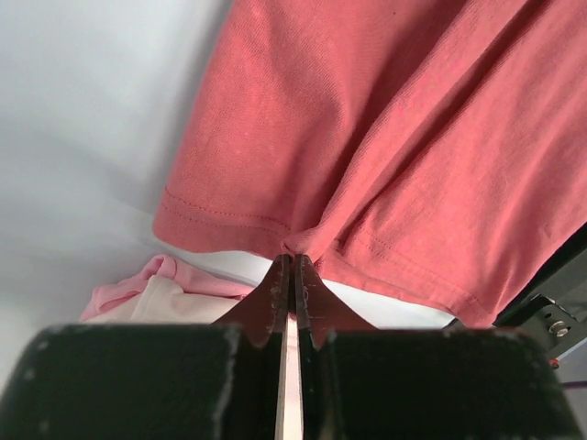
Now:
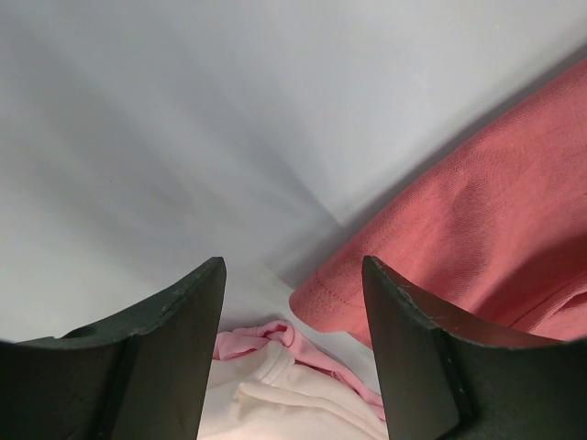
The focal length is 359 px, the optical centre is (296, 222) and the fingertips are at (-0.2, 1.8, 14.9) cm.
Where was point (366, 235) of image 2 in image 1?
[194, 125]
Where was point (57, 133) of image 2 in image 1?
out of view
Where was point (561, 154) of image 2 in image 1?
out of view
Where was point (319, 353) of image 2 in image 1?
[218, 280]
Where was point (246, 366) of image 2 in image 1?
[127, 309]
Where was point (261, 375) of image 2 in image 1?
[140, 310]
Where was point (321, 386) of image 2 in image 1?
[224, 310]
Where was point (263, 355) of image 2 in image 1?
[143, 292]
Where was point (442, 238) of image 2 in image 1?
[284, 107]
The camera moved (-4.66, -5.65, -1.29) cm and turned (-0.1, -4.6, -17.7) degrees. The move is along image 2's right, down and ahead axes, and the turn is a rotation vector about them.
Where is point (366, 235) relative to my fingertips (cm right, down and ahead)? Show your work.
Match in image 1: (194, 125)
Lens distortion: small
Without the rotation = (194, 125) rotated by (0.1, 4.6, 17.7) degrees = (258, 104)
Disparity in y = 104 - 235 = -131 px
Pixels from centre = 104 - 222 = -118 px
Depth = (focal length × move down - pixels from centre × move ahead) / disparity = (359 × (-5.65) - (-118) × (-1.29)) / (-131) = (-2028.35 - 152.22) / (-131) = -2180.57 / (-131) = 16.6 cm
Right of the camera = (x - centre x) × depth / focal length = (366 - 296) × 16.6 / 359 = 3.2 cm
Down from the camera = (y - centre y) × depth / focal length = (235 - 222) × 16.6 / 359 = 0.6 cm
Offset = (right, down, depth) - fingertips = (3.2, 0.6, 16.6) - (-0.2, 1.8, 14.9) = (3.4, -1.2, 1.7) cm
Between the fingers? no
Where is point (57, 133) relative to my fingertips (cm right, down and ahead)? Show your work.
Match in image 1: out of view, so can't triangulate
Estimated depth ≈ 13.7 cm
Right of the camera = (x - centre x) × depth / focal length = (57 - 296) × 13.7 / 359 = -9.1 cm
Down from the camera = (y - centre y) × depth / focal length = (133 - 222) × 13.7 / 359 = -3.4 cm
Offset = (right, down, depth) - fingertips = (-9.1, -3.4, 13.7) - (-0.2, 1.8, 14.9) = (-8.9, -5.2, -1.2) cm
Between the fingers? no
